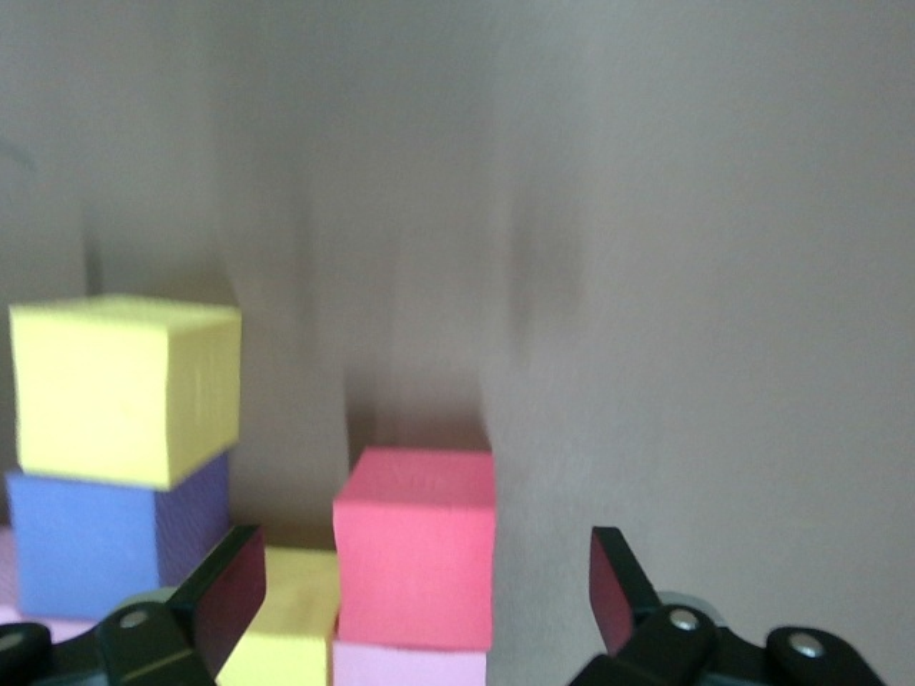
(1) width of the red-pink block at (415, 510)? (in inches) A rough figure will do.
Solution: 2in
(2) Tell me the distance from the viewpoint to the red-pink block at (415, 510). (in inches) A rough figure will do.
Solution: 8in
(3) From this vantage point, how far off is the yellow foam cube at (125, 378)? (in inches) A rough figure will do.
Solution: 8in
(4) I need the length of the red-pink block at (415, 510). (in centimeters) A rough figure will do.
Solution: 8cm
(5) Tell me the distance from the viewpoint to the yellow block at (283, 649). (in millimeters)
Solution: 213mm
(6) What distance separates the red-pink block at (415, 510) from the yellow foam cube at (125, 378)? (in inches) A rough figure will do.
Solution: 5in
